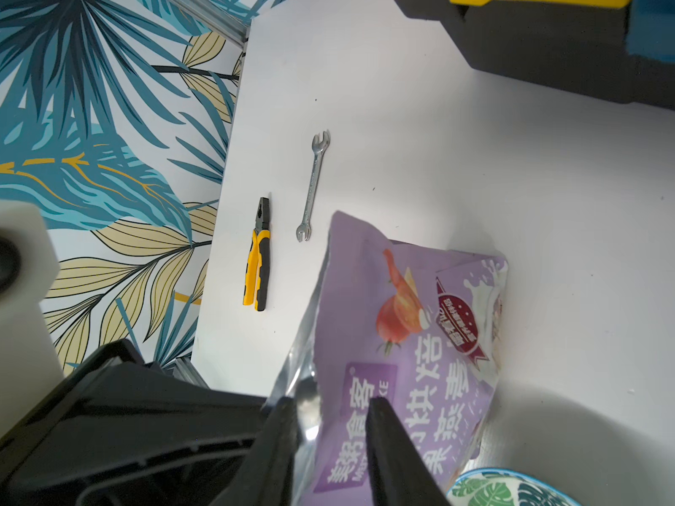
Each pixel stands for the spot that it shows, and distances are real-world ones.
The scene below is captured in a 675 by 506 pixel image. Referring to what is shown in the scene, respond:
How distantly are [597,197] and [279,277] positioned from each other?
378 mm

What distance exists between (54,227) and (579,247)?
73.2 centimetres

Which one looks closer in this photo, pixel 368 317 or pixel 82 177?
pixel 368 317

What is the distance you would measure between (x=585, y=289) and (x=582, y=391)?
0.069 m

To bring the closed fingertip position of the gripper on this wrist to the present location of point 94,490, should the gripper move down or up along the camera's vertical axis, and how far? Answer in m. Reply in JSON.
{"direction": "down", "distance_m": 0.020}

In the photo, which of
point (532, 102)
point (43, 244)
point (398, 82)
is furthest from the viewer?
point (398, 82)

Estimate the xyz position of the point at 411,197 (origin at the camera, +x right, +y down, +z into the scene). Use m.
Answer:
(0.080, -0.057, 0.312)

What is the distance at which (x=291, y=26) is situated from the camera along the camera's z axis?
48.0 cm

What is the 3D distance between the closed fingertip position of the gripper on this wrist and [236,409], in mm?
37

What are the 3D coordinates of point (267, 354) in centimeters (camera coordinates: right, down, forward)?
(-11.4, 15.4, 46.0)

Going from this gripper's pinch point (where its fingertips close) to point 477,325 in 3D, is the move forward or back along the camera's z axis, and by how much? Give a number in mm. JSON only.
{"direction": "forward", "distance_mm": 88}

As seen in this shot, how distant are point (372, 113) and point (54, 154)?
1.760 feet

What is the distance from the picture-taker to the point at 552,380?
22.4 centimetres

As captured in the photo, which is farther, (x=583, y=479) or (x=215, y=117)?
(x=215, y=117)

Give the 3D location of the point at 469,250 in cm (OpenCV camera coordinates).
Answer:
(12.3, -0.2, 26.9)

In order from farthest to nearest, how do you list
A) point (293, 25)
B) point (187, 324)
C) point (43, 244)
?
point (187, 324), point (293, 25), point (43, 244)

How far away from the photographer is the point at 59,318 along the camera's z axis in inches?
20.50

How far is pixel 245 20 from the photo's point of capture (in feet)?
1.952

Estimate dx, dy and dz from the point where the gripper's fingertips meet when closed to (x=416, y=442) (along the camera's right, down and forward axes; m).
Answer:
(0.039, 0.035, 0.042)

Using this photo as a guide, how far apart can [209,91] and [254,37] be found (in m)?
0.151

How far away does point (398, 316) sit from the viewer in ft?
0.412

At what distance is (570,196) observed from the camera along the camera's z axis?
0.224 m

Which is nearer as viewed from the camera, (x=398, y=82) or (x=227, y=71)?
(x=398, y=82)

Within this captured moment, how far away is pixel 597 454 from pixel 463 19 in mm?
290

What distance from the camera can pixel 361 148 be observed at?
36.2 centimetres

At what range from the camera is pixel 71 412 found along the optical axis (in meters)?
0.101

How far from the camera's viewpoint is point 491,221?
10.17 inches
